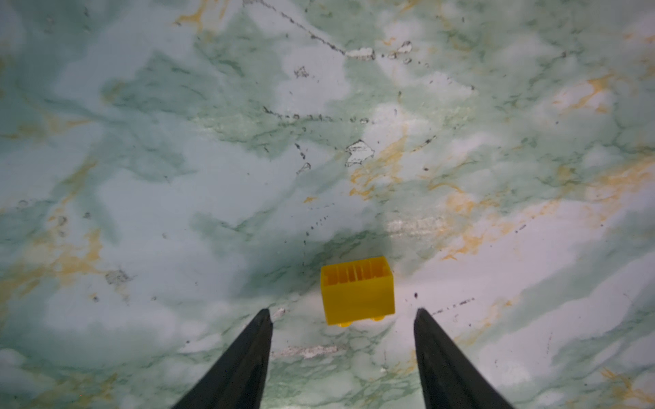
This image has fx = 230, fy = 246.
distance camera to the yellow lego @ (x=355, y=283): 9.8 centimeters
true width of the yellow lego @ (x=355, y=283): 3.1 centimeters
